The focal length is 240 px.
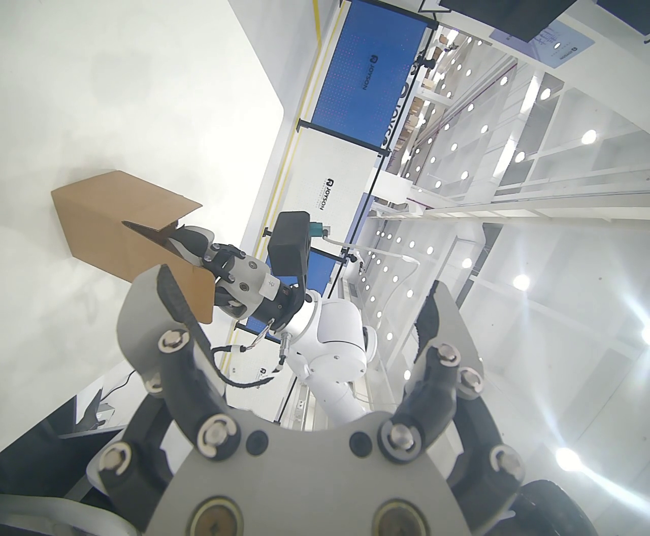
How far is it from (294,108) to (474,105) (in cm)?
527.9

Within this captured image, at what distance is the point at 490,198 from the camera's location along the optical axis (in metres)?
4.628

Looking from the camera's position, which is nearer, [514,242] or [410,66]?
[410,66]

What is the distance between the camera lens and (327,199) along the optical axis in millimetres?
3091

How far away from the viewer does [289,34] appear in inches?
70.96

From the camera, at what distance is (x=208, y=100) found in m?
0.370

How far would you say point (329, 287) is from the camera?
131.98 inches

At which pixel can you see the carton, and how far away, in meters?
(111, 224), 0.212 meters

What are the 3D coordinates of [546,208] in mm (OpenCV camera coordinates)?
(3779, -1028, 3668)

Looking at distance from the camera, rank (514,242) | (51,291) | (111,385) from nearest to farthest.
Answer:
(51,291) < (111,385) < (514,242)

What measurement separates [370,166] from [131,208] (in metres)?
3.118

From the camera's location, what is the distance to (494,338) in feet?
15.184

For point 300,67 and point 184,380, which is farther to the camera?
point 300,67

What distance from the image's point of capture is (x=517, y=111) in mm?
4205

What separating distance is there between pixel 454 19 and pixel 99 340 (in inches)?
151.11

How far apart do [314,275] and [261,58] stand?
2.312 m

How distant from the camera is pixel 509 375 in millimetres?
4176

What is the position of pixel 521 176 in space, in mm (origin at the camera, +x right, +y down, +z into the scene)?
(3834, -1743, 4186)
